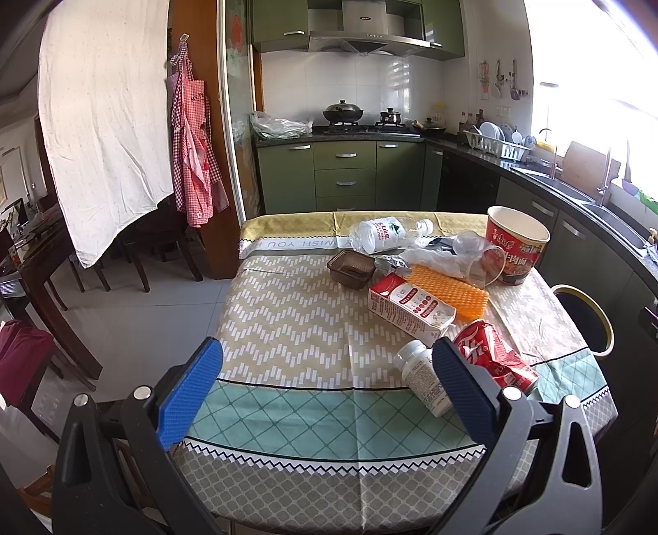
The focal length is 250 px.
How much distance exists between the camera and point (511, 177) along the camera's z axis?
87.0 cm

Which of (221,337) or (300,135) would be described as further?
(300,135)

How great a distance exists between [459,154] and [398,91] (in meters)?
1.109

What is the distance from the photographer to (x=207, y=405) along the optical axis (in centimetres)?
23.4

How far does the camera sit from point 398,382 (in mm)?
258

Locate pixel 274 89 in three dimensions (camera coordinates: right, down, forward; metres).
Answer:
(-0.452, -1.579, 1.775)

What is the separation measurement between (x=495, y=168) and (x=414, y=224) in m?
0.930

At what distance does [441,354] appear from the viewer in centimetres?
9.6

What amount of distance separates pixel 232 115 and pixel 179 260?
122.7 centimetres

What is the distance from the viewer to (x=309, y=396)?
25.1 centimetres

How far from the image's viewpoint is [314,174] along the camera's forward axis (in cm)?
177.4

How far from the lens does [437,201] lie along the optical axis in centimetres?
166.1

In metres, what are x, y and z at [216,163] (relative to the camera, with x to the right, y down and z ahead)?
(-0.572, -0.555, 1.152)

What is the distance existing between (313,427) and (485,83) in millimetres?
2335

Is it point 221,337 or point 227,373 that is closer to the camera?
point 227,373

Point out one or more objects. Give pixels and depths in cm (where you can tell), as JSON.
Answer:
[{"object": "brown plastic tray", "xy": [351, 268], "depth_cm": 39.7}, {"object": "clear plastic cup", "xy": [479, 257]}, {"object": "red-and-white carton", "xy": [409, 307], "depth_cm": 30.8}, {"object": "table", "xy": [288, 313], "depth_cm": 35.7}, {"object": "red instant noodle cup", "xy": [516, 245], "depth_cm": 32.9}, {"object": "white pill bottle", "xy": [422, 377], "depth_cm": 22.1}]

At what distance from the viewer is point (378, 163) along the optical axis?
175.7 cm

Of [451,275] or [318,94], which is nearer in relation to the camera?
[451,275]
